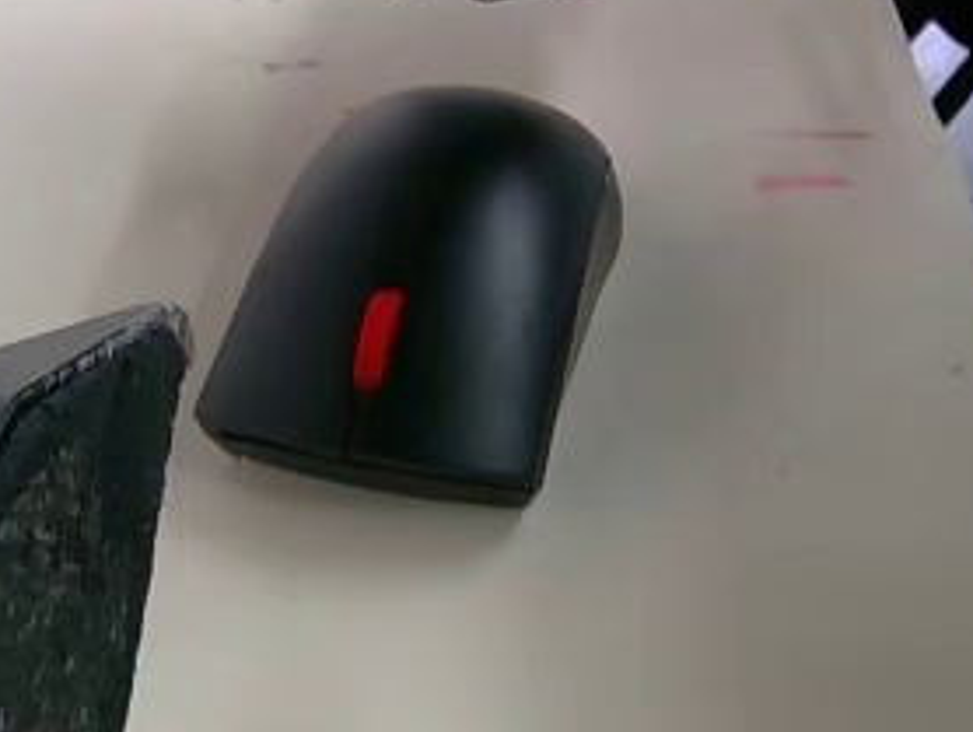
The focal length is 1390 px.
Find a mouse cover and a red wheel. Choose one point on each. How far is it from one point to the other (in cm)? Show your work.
Mouse cover: at (456, 208), depth ≈ 24.0 cm
Red wheel: at (376, 334), depth ≈ 22.2 cm
Gap across the image ≈ 2.3 cm
Depth gap = 24.0 − 22.2 = 1.8 cm
Total distance = √(gap across the image² + depth gap²) = √(2.3² + 1.8²) = 2.9 cm
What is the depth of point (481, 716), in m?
0.20
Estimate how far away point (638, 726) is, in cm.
19.5
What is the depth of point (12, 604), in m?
0.07
